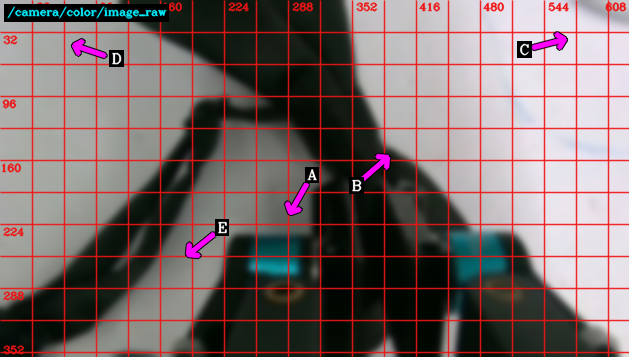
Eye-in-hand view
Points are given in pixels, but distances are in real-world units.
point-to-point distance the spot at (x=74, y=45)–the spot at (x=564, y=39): 0.133 m
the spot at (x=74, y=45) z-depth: 0.110 m
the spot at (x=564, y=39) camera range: 0.136 m
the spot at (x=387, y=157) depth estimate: 0.101 m
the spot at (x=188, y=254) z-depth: 0.110 m
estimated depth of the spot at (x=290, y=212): 0.116 m
